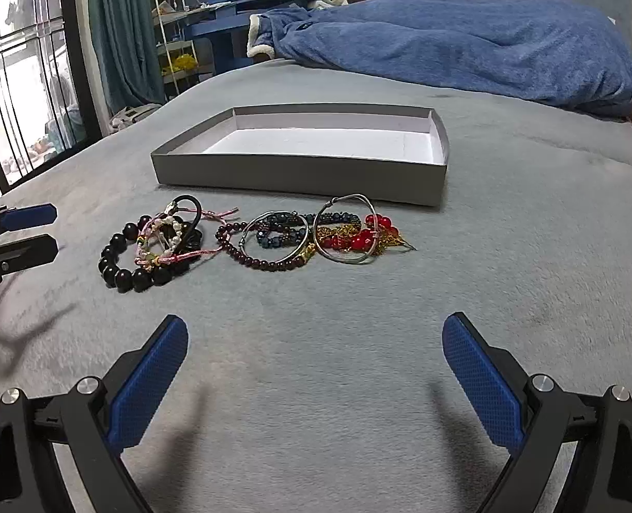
> Camera-to-pixel (57,92) range? [centimeters] Return JSON.
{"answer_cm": 139.8}
> How far into the scene is pixel (548,310), counting from the camera? [centimeters] Return JSON.
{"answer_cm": 15.2}
> which one is more distant pixel (249,79) or pixel (361,421)
Return JSON.
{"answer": "pixel (249,79)"}
> Based on this photo, what's the distance between pixel (57,92) and pixel (548,310)? [centimeters] Return JSON.
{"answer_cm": 253.4}
> How far is pixel (490,296) from me, looking through this camera? [centimeters] Return JSON.
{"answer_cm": 16.7}
> Pixel (308,217) from pixel (490,296), distance? [centimeters] Return JSON.
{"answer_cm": 14.0}
> Say how far pixel (249,79) is from pixel (309,235). [centimeters] Return JSON.
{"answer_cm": 74.9}
> So how far away from us is pixel (308,217) in this picture? [centimeters] Return JSON.
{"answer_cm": 23.7}
